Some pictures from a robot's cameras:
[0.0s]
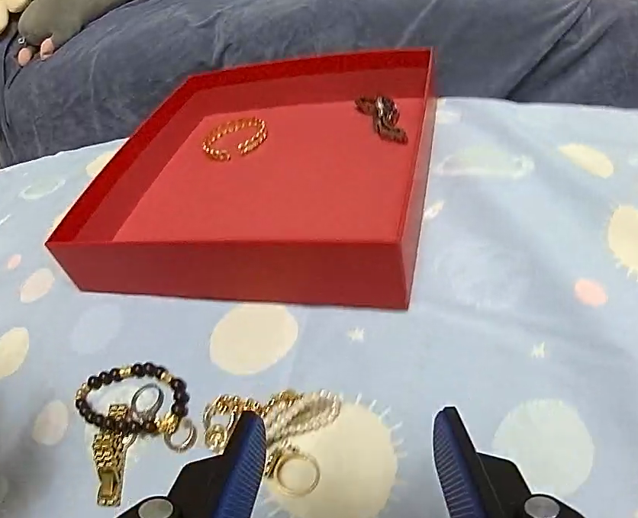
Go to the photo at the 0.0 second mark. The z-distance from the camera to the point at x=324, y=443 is 20.2 cm.
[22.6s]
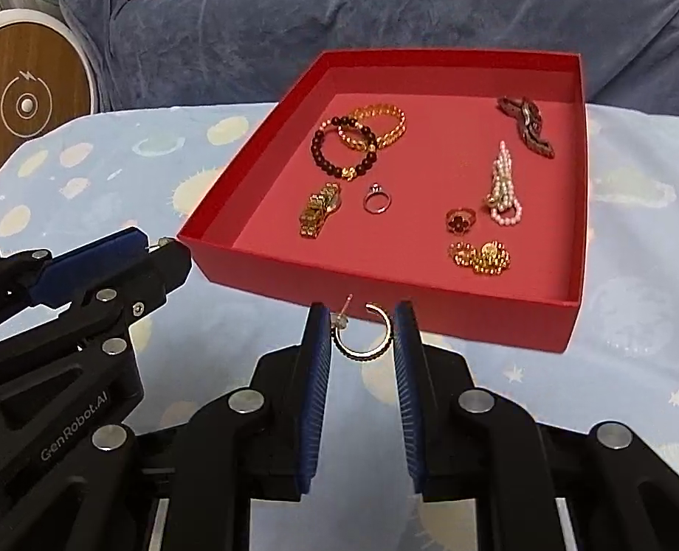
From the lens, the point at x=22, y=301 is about 14.1 cm away.
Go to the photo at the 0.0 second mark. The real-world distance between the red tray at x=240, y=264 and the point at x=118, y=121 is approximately 91.1 cm.
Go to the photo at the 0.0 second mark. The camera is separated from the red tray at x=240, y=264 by 24.7 cm.
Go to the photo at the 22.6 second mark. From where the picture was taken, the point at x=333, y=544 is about 19.6 cm away.
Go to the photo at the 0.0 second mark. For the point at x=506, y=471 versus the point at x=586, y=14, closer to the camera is the point at x=506, y=471.
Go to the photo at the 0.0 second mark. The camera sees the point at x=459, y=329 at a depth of 22.8 cm.
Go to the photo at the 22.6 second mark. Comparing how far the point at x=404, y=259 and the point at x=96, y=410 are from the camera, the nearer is the point at x=96, y=410.
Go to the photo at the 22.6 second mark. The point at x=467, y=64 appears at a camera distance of 34.8 cm.
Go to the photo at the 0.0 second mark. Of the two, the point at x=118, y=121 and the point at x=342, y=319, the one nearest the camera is the point at x=342, y=319.
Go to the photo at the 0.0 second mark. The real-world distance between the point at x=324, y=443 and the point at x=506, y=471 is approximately 13.1 cm.
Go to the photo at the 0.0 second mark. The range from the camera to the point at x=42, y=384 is 26.1 cm.
